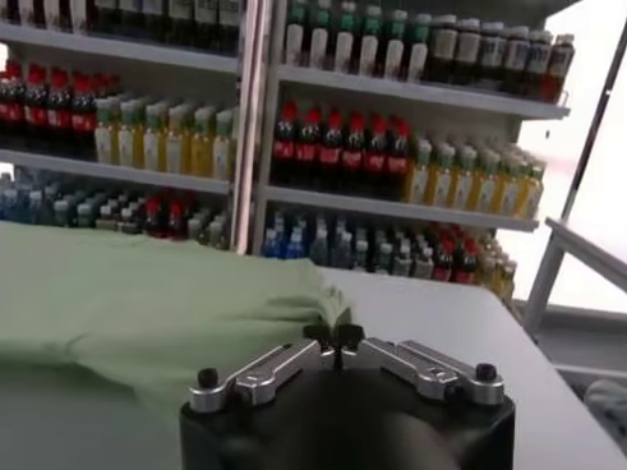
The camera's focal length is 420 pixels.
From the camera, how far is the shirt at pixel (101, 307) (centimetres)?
Around 47.1 centimetres
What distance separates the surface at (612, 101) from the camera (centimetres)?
Around 171.3 centimetres
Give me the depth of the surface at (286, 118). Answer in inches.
Around 50.6 inches
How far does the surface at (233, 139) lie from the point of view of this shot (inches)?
Around 51.6 inches
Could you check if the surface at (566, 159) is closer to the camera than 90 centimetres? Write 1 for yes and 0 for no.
0
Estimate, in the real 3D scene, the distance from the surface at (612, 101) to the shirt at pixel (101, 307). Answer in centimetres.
Around 202.4 centimetres
